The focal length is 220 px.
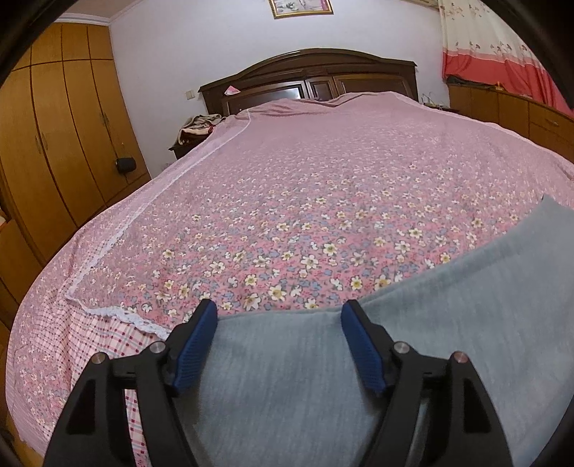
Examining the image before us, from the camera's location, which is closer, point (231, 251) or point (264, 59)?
point (231, 251)

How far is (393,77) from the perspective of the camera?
65.36 inches

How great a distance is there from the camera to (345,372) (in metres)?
0.084

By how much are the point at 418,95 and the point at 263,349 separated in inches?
106.97

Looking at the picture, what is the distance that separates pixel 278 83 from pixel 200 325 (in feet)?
7.161

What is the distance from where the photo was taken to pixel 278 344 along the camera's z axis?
10.0 centimetres

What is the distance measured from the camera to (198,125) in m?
1.565

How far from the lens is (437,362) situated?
6.5cm

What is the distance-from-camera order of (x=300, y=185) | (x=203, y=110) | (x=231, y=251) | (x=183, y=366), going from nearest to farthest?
(x=183, y=366) → (x=231, y=251) → (x=300, y=185) → (x=203, y=110)

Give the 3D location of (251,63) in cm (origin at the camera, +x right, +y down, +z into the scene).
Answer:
(-31.5, -164.1, 165.5)

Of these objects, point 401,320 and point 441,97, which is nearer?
point 401,320

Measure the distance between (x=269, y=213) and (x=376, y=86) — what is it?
2277 mm

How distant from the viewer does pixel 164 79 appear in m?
1.601

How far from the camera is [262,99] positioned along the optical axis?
178.6 cm

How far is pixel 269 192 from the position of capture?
0.251m

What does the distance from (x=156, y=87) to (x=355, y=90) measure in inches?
79.07

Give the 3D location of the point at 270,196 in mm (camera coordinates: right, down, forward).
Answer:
(-17, -41, 242)

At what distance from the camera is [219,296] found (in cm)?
13.1

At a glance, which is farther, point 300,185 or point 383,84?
point 383,84

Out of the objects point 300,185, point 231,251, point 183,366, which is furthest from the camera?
point 300,185

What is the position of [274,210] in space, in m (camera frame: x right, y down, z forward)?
(-0.012, -0.022, 0.211)

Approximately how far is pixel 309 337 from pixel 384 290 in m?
0.051
